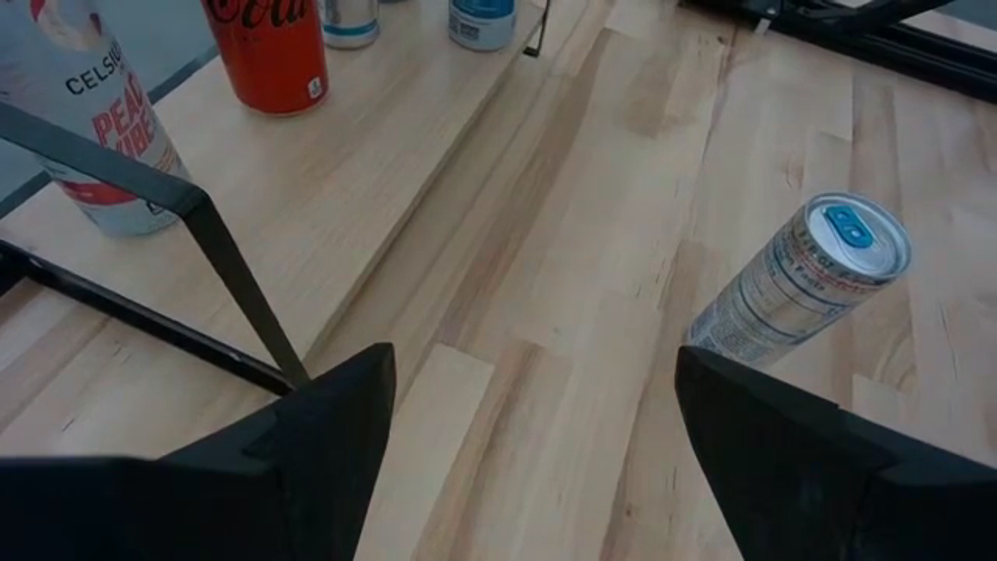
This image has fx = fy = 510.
Q: If the photo is rotated 180 degrees, on which side of the white-and-red can @ (67, 75) does the red can @ (268, 30) appear, left or right?
A: Left
Q: If the white-and-red can @ (67, 75) were pushed toward the right edge of the photo, would it get horizontally farther from the red can @ (268, 30)?
A: No
